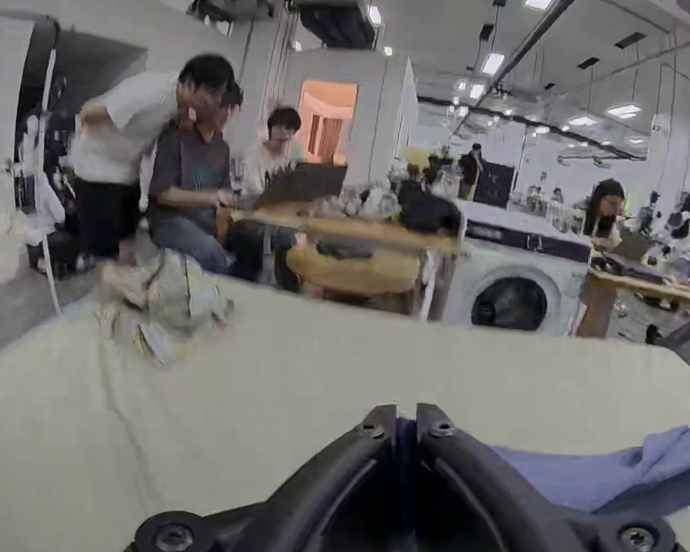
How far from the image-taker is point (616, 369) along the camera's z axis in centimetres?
68.0

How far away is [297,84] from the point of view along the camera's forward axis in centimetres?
541.9

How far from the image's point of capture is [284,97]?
18.070ft

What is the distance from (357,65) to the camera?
16.936 ft

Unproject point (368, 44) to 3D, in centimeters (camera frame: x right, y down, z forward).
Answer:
(26.5, -425.0, 488.6)

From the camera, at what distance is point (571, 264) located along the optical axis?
108.2 cm

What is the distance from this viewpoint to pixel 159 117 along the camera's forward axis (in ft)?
3.833

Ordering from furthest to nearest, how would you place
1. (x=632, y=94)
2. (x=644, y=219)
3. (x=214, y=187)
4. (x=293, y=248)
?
1. (x=632, y=94)
2. (x=644, y=219)
3. (x=293, y=248)
4. (x=214, y=187)

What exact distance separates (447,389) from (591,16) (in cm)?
771.0

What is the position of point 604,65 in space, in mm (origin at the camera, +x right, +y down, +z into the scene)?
(6024, -5203, 4814)

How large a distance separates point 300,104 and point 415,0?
3512 millimetres

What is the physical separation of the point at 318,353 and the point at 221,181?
4.062 ft

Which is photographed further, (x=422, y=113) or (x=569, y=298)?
(x=422, y=113)

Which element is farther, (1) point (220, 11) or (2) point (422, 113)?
(2) point (422, 113)

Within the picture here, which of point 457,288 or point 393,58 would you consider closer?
point 457,288

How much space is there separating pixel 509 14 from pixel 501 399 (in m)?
8.038

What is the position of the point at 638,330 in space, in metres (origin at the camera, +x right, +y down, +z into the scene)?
(2.718, 0.551, 2.110)

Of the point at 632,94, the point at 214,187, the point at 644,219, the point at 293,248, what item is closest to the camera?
the point at 214,187

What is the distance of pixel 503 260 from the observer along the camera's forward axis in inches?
45.09

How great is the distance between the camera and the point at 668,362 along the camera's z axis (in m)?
0.684

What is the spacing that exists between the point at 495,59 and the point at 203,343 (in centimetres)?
691.8

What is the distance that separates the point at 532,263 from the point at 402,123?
224.27 inches

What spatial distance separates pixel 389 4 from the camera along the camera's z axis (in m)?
5.292
